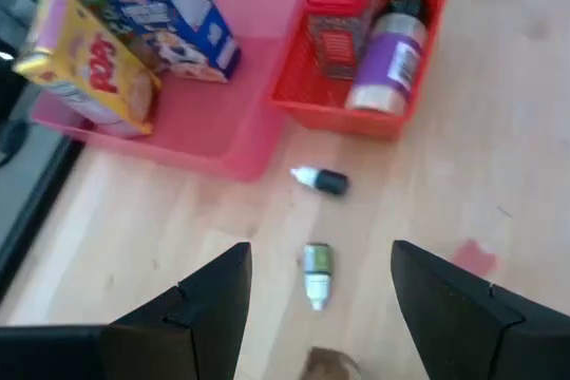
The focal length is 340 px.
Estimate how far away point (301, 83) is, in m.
0.303
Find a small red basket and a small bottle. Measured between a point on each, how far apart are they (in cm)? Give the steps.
Small red basket: pixel (309, 94), depth: about 31.8 cm
Small bottle: pixel (317, 249), depth: about 25.9 cm
Offset across the image: about 13.5 cm
Depth offset = 31.8 - 25.9 = 5.9 cm
Straight-line distance = sqrt(offset across the image^2 + depth offset^2) = sqrt(13.5^2 + 5.9^2) = 14.7 cm
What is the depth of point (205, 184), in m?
0.334
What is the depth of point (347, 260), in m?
0.266
